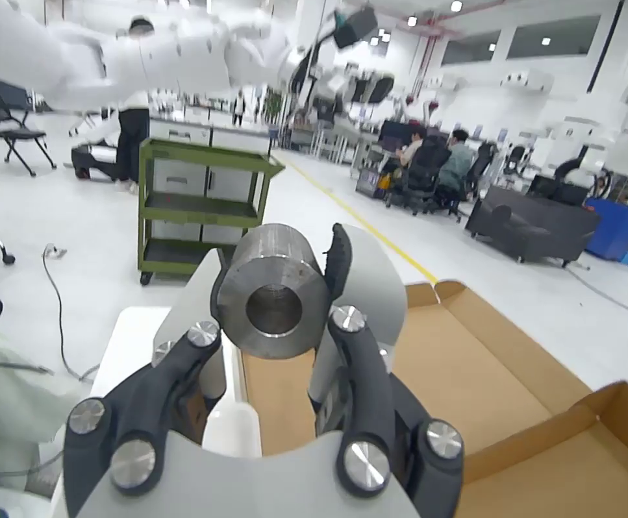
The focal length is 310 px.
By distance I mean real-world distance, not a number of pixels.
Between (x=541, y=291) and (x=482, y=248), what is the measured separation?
924mm

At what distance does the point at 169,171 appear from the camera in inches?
66.89

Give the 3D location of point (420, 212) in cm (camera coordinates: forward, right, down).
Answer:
(495.3, 157.2, -70.3)

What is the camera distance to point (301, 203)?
12.318 ft

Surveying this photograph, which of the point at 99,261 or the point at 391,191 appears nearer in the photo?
the point at 99,261

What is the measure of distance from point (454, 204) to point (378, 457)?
18.372ft

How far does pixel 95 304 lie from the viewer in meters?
1.403

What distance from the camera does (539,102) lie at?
5.552 meters

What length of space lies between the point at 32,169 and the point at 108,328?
9.207 feet

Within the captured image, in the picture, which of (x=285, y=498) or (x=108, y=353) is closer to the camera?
(x=285, y=498)

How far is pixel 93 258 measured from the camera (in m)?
1.730

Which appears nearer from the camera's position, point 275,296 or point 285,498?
point 285,498

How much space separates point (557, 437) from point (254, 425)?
1.125ft

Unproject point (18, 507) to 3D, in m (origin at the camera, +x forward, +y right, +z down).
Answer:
(0.433, -0.502, 0.436)

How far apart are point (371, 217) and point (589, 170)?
2238mm

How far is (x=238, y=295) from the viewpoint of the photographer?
9.8cm

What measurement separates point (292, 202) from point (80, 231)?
2271 millimetres

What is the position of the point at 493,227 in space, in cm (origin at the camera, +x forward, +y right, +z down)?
(398.7, 211.3, -37.7)

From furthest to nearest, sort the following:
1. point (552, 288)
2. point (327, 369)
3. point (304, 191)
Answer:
point (304, 191), point (552, 288), point (327, 369)

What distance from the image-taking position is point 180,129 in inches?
65.16

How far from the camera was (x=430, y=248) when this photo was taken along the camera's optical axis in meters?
3.519

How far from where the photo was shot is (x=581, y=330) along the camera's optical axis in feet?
8.707

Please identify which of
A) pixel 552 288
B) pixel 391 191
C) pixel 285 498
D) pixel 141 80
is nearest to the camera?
pixel 285 498
